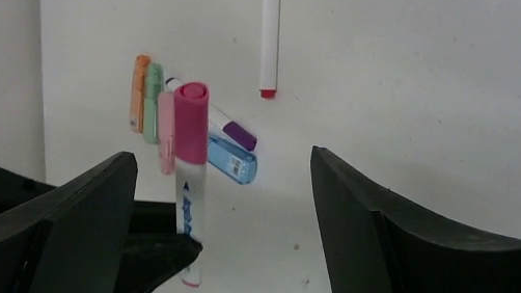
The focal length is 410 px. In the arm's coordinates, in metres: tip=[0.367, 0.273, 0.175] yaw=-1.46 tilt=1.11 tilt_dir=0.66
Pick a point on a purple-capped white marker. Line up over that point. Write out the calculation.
Purple-capped white marker: pixel (218, 120)
Where the gripper would land: (402, 132)
Gap right in the picture ≈ -0.165 m
Gap up in the picture ≈ 0.004 m
Picture right, in the arm's axes = (cos(yaw), sin(yaw)) = (cos(-1.46), sin(-1.46)) = (0.111, -0.994)
Picture up, in the arm's axes = (-sin(yaw), cos(yaw)) = (0.994, 0.111)
Move = gap right × picture right + gap up × picture up = -0.165 × (0.111, -0.994) + 0.004 × (0.994, 0.111) = (-0.014, 0.164) m
New position = tip + move = (0.367, 0.273) + (-0.014, 0.164) = (0.353, 0.437) m
Length of the move = √((-0.014)² + 0.164²) = 0.165 m
Lined up to begin with (within 0.02 m)? 0.165 ≥ 0.02, so no
